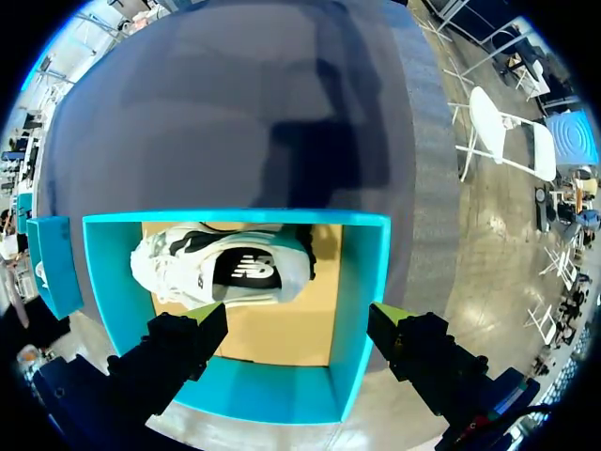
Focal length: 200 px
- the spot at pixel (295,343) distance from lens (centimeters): 30.8
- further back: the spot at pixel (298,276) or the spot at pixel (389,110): spot at pixel (389,110)
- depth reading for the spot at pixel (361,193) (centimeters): 28.2
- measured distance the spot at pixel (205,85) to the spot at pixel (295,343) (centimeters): 48.6
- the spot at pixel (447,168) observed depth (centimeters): 27.9
